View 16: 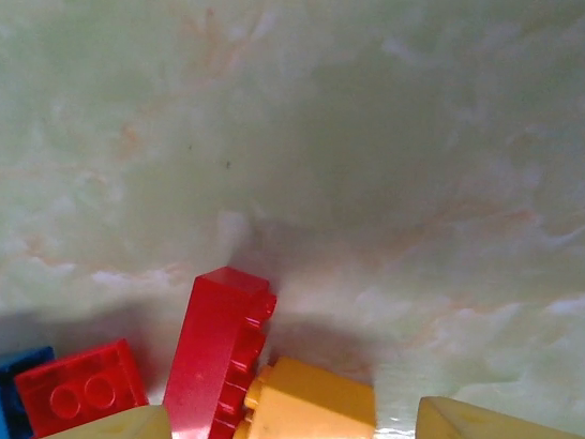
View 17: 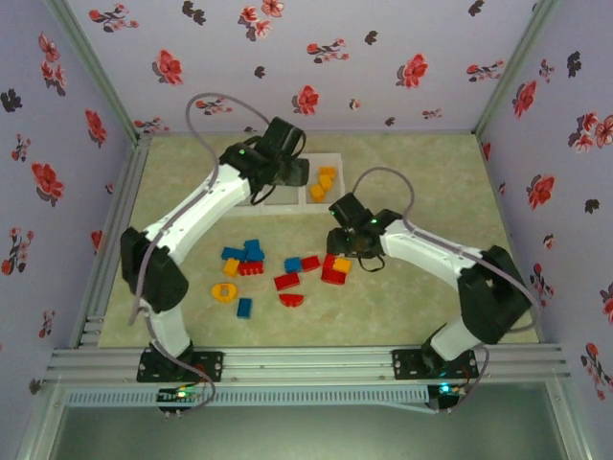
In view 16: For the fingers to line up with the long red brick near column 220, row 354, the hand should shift 0.023 metres to the left.
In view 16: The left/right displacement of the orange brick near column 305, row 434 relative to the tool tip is 0.005 metres to the right.
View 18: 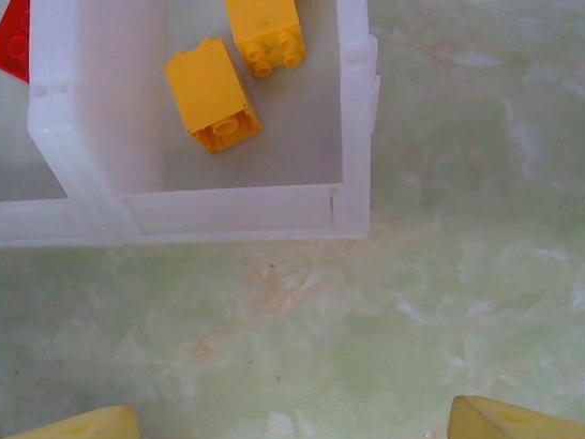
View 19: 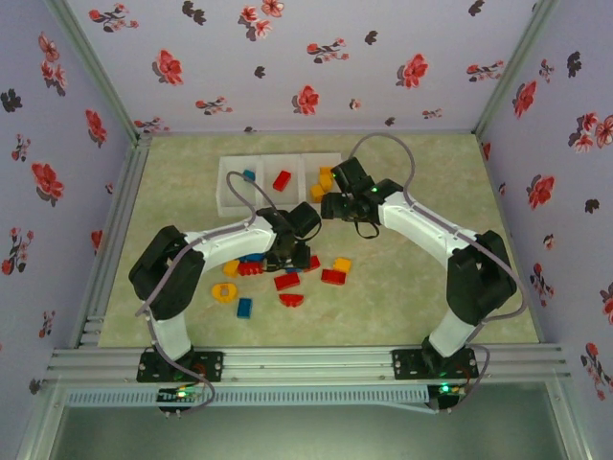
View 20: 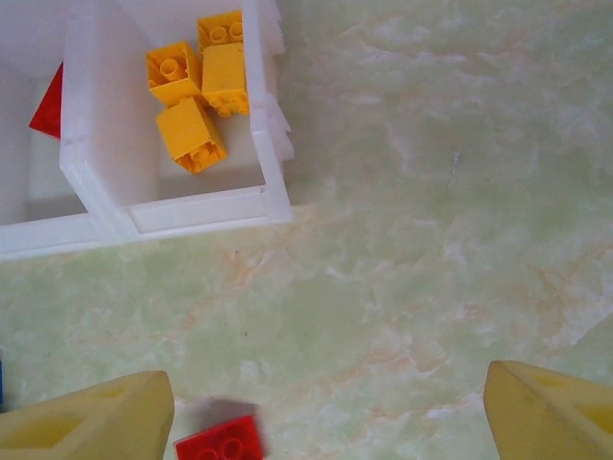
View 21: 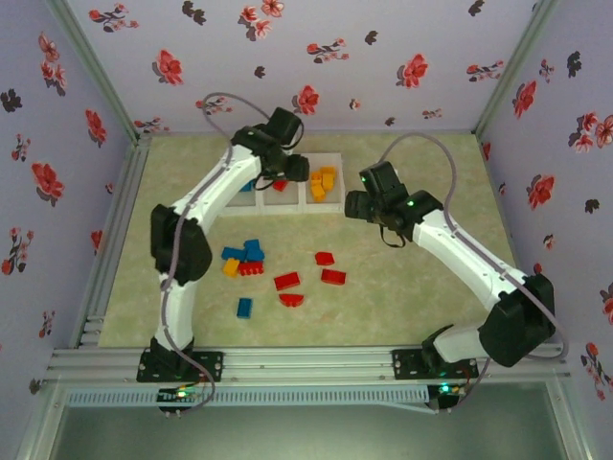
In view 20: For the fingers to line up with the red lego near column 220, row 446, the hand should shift 0.063 metres to the left.
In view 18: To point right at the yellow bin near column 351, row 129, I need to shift 0.022 metres to the right and 0.052 metres up.
